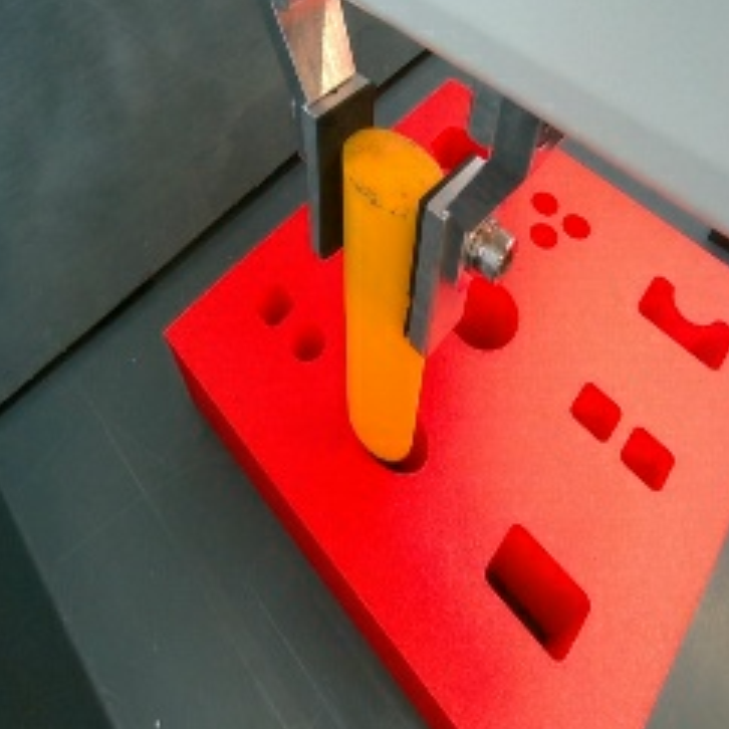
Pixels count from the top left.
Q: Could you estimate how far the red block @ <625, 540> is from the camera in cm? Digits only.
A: 19.0
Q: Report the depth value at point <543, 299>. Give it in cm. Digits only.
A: 24.2
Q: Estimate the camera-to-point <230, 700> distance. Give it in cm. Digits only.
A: 20.6
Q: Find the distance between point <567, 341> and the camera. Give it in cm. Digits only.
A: 23.1
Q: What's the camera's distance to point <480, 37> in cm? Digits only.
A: 7.4
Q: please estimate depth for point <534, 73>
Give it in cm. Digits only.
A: 7.0
